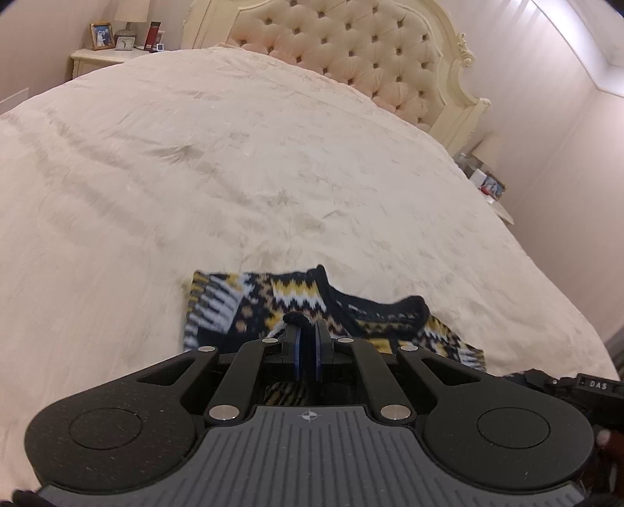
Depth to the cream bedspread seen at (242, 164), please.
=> 49.6cm
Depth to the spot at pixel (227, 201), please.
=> 41.6cm
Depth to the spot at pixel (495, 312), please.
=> 49.4cm
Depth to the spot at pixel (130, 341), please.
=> 22.1cm
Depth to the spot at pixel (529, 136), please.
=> 145.2cm
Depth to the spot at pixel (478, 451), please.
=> 4.2cm
